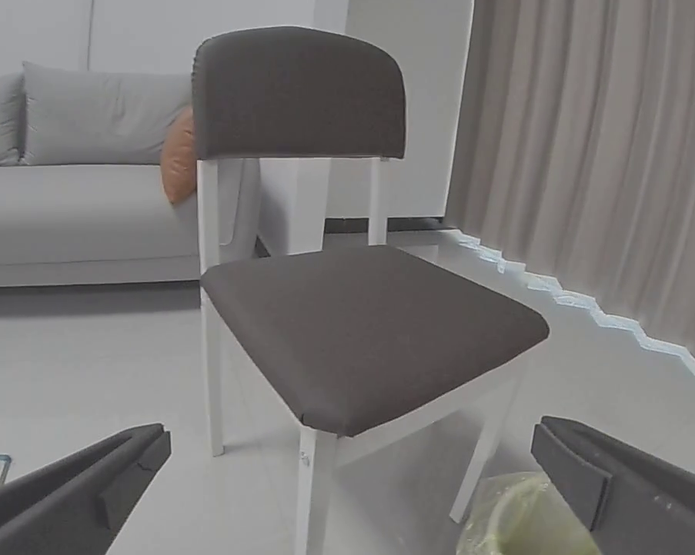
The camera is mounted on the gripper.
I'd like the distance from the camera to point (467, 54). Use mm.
about 2116 mm

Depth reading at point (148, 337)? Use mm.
about 1103 mm

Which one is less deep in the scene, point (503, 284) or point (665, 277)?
point (665, 277)

